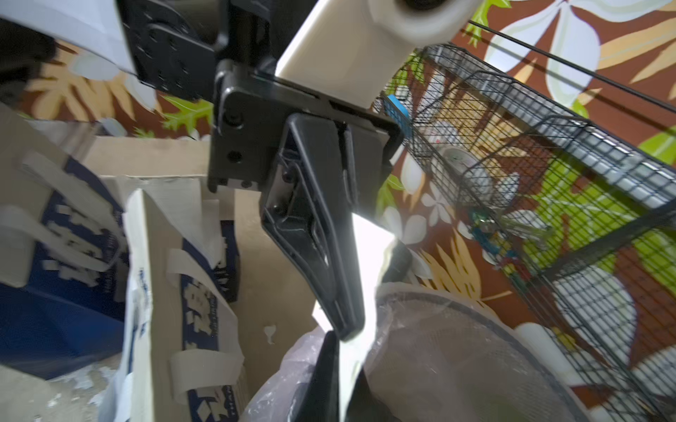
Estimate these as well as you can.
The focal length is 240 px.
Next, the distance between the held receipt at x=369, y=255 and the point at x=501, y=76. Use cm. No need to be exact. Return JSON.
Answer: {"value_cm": 40}
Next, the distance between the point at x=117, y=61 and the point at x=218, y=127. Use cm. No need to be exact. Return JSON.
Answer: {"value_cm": 15}
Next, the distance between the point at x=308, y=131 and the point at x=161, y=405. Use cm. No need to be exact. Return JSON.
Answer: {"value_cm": 16}
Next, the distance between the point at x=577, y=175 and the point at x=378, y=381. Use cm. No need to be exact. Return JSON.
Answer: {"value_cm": 36}
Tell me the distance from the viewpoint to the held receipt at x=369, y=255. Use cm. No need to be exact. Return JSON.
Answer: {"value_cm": 8}
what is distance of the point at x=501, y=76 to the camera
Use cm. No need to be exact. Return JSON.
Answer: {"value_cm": 34}
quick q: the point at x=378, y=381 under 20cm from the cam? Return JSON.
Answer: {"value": false}
